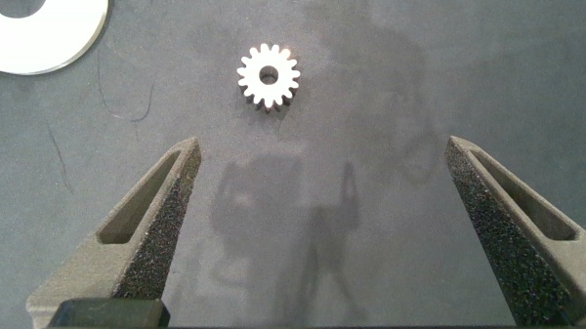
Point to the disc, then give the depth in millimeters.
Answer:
[35,29], 260 millimeters

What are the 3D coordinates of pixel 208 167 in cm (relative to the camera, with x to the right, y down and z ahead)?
(-7.5, 0.3, 28.1)

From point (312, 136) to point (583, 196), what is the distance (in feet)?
0.90

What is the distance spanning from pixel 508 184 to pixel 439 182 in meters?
0.21

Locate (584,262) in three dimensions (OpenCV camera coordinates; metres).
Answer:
(0.065, 0.022, 0.070)

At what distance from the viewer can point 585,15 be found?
0.30 m

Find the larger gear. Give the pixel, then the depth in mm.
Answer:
(268, 77), 274 mm

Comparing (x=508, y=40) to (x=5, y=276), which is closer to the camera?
(x=5, y=276)

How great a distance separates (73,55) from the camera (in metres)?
0.27

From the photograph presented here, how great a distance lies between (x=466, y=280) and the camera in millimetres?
299

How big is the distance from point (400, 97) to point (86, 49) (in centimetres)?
28.1

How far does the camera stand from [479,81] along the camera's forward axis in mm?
297

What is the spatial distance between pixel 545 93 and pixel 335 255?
255 millimetres

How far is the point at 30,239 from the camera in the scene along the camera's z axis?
27.1 centimetres

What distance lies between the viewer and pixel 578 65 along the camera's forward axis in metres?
0.30

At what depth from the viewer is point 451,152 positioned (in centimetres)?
12.2

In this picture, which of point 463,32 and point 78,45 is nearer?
point 78,45

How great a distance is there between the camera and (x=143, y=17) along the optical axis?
10.80 inches
